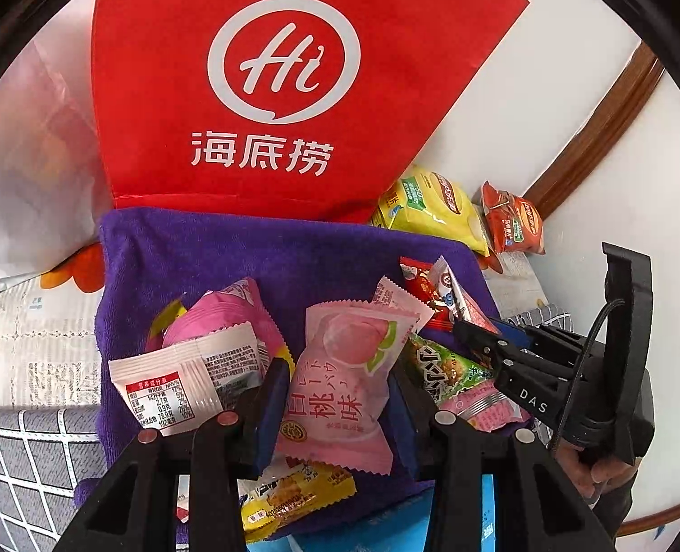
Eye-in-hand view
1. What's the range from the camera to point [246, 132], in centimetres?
14.9 cm.
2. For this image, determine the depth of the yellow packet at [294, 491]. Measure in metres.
0.087 m.
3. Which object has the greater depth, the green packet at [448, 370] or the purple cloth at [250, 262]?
The purple cloth.
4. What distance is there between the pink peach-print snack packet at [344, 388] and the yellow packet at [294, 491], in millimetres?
51 mm.
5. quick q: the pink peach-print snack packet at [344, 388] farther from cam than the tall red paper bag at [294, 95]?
No.
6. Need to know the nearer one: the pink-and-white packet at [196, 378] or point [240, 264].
The pink-and-white packet at [196, 378].
